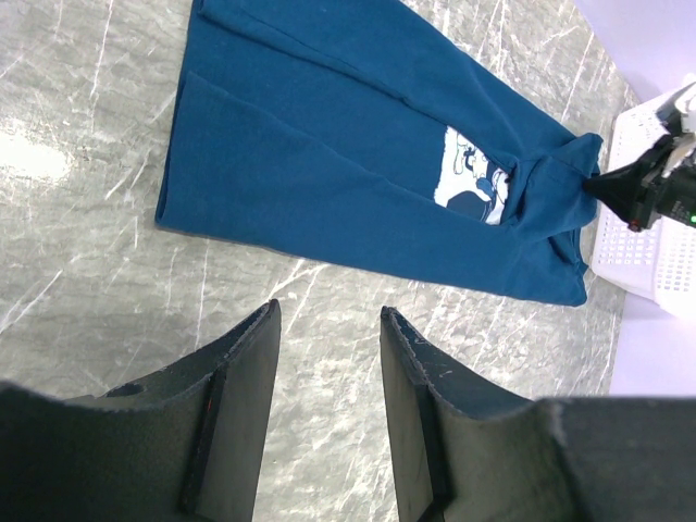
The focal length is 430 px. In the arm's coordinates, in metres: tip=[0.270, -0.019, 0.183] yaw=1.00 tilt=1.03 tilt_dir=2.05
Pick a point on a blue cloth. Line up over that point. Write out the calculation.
Blue cloth: pixel (318, 111)
Spot straight below the gripper: (174, 280)
Gap right in the picture ~ 0.110 m
Gap up in the picture ~ 0.132 m
Picture right, in the arm's axes = (cos(yaw), sin(yaw)) = (cos(1.00), sin(1.00)) = (0.540, 0.841)
Picture up, in the arm's axes = (-sin(yaw), cos(yaw)) = (-0.841, 0.540)
Move = gap right * picture right + gap up * picture up = 0.110 * (0.540, 0.841) + 0.132 * (-0.841, 0.540) = (-0.052, 0.164) m
Target = tip + move = (0.270, -0.019) + (-0.052, 0.164) = (0.218, 0.145) m
Length of the move = sqrt((-0.052)**2 + 0.164**2) = 0.172 m
Lined up to begin with (within 0.02 m)? 0.172 >= 0.02, so no
